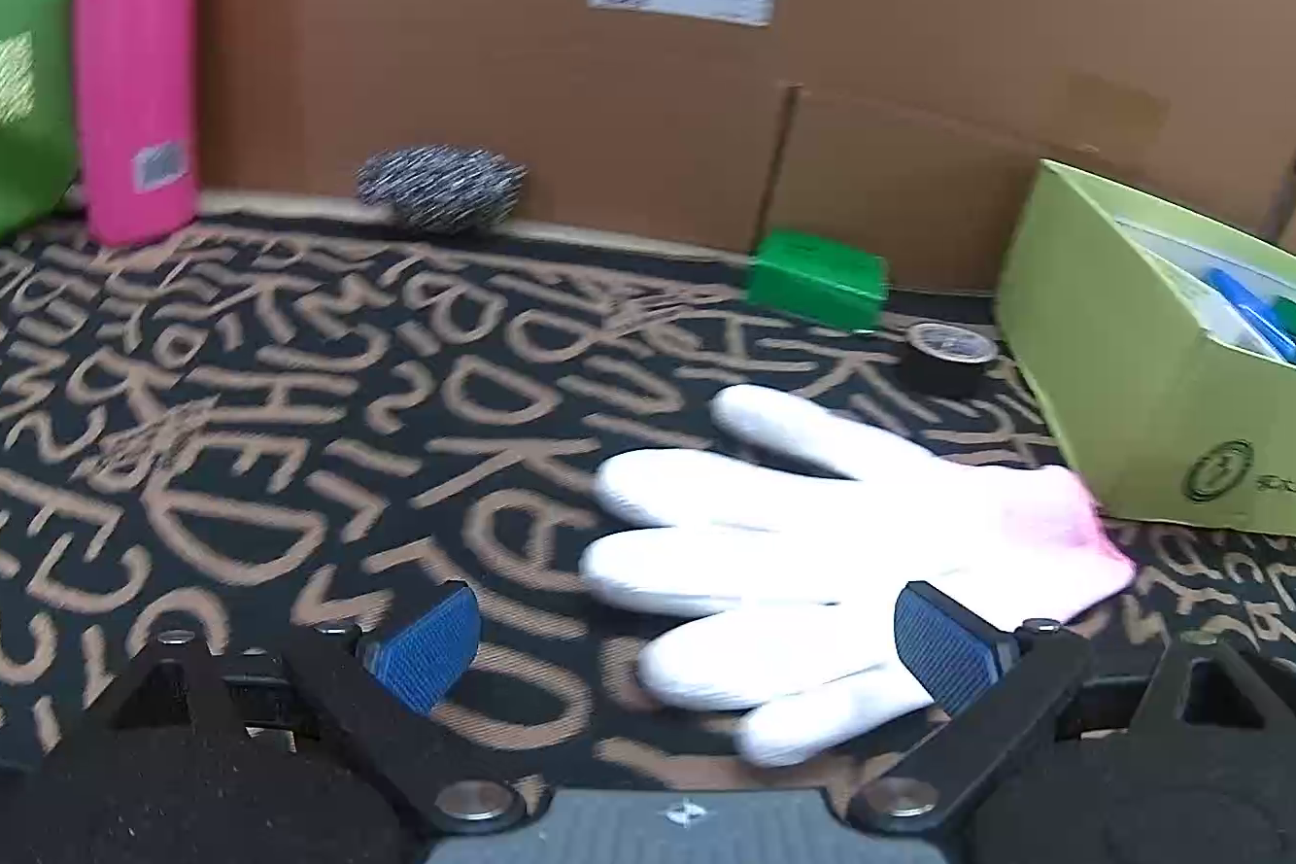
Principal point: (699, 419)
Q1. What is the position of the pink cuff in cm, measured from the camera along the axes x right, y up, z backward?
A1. [12.4, -3.4, -21.5]

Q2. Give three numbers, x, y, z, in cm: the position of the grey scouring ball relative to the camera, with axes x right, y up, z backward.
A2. [-11.2, 10.4, -30.8]

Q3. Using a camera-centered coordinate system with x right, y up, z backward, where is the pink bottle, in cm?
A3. [-24.8, 16.7, -22.6]

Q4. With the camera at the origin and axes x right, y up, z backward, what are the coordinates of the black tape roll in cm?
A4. [10.9, 2.5, -28.6]

